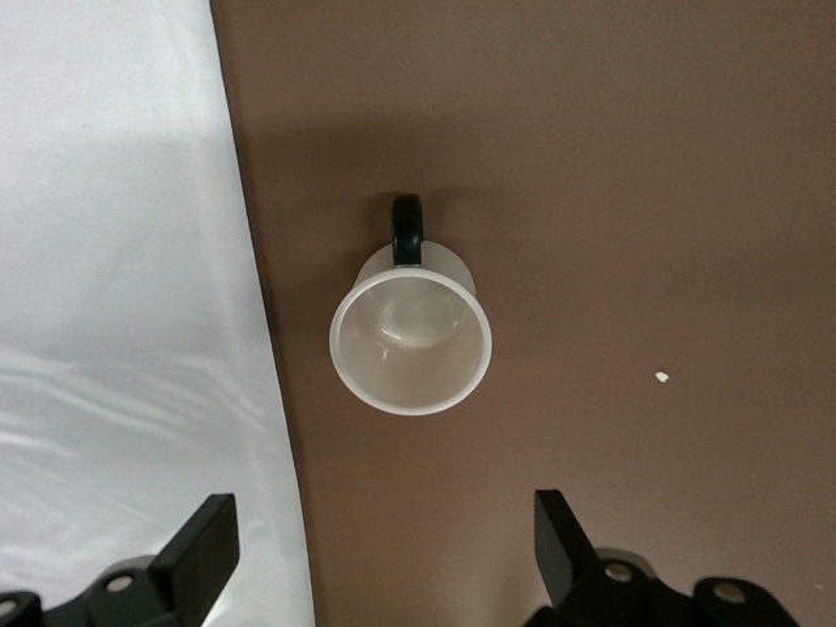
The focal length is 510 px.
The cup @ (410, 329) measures 9 centimeters across.
